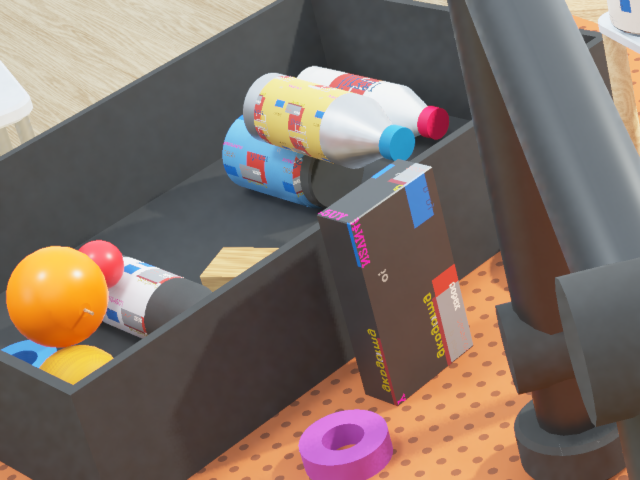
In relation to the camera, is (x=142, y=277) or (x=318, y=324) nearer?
(x=318, y=324)

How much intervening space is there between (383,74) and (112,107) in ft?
0.939

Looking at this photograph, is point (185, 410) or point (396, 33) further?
point (396, 33)

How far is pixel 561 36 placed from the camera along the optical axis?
85.7 cm

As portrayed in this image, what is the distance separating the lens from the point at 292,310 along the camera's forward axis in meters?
1.365

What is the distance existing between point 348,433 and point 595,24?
2.364ft

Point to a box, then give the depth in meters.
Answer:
[396,280], 1.319 meters

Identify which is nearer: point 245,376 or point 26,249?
point 245,376

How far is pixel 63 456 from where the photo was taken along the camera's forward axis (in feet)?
4.289

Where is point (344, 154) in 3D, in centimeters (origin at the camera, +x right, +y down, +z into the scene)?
(2.1, -7.3, 151.7)

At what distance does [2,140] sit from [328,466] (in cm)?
233.7

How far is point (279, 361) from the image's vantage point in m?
1.368

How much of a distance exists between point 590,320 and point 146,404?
2.120 feet

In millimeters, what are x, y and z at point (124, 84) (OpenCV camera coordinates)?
(-469, -373, 4282)

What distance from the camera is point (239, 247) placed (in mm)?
1623

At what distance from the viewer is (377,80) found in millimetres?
1737

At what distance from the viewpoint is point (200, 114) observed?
5.798 feet

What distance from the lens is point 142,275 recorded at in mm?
1491
